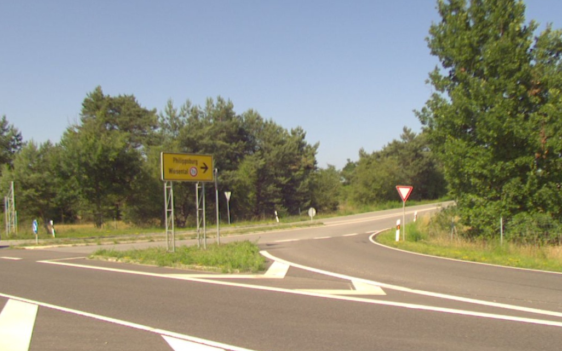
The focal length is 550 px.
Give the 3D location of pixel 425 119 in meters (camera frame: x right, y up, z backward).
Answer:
(6.07, 2.29, -23.29)

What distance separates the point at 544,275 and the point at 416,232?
48.9ft

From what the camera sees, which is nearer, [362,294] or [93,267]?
[362,294]

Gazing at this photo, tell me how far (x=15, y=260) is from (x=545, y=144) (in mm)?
18737

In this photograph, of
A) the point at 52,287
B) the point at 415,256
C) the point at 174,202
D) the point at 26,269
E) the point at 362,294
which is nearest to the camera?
the point at 362,294

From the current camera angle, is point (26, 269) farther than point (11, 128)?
No

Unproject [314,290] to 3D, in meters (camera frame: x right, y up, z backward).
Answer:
(0.64, -2.14, -10.38)

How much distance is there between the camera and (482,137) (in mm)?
20787

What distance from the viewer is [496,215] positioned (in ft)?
67.7

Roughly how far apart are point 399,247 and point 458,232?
3589mm

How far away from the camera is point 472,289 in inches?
415

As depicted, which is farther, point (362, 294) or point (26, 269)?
point (26, 269)

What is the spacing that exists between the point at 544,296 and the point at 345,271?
505 cm

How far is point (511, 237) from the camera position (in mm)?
20140

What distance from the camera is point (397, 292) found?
10073mm

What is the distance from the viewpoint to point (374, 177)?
63.8 m

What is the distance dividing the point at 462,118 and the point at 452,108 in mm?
583

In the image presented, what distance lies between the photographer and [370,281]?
1161 cm

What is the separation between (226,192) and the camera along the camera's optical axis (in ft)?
156

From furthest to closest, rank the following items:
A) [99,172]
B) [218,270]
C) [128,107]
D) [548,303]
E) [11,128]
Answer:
[128,107], [11,128], [99,172], [218,270], [548,303]

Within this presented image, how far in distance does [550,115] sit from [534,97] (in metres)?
2.14

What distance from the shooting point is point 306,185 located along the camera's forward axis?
59725 millimetres

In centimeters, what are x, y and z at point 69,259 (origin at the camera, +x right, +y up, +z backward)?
(-706, -274, -1797)
